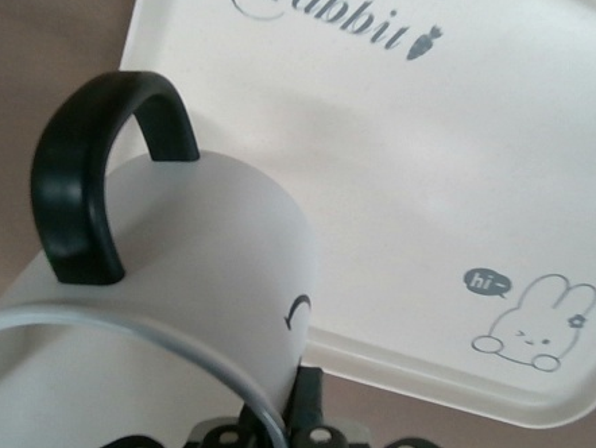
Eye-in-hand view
sensor-to-tray at <451, 146> distance:
23.6 centimeters.
more distant of the surface at <250, 270> / the surface at <386, 336>:
The surface at <386, 336>.
Euclidean distance the tray at <451, 146> to the surface at <264, 280>:
13.3 centimeters.
